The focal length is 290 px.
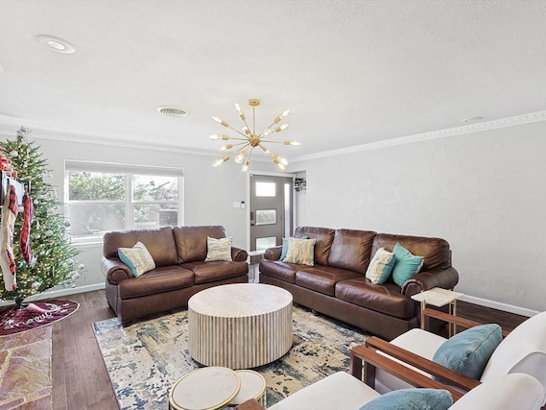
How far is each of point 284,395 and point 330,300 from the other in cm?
139

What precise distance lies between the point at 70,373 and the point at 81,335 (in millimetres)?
748

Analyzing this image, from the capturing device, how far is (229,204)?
20.1 feet

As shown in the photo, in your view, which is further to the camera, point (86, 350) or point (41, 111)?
point (41, 111)

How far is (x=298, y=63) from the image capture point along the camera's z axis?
214 cm

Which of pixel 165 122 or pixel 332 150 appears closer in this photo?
pixel 165 122

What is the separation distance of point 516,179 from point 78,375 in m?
4.94

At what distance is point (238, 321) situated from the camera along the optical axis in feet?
7.52

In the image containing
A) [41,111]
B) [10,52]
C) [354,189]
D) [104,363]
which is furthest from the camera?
[354,189]

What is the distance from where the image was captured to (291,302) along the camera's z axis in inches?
103

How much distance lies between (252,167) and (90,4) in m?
4.96

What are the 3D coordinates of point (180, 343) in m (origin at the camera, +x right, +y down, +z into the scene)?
(-0.89, 1.34, 2.83)

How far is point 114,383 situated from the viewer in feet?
7.30

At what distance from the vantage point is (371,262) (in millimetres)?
3322

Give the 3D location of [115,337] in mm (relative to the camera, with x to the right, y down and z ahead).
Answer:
(-1588, 1342, 2991)

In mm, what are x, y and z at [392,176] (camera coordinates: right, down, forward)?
(2027, -485, 4741)

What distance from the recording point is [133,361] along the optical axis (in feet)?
8.28

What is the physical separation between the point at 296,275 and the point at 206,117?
2277 mm

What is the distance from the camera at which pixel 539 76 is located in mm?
2290

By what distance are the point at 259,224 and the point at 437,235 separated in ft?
12.1

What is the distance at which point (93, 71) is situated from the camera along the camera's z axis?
2.34 meters

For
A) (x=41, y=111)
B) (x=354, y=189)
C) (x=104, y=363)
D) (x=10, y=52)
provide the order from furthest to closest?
(x=354, y=189), (x=41, y=111), (x=104, y=363), (x=10, y=52)

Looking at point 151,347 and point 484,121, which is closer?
point 151,347
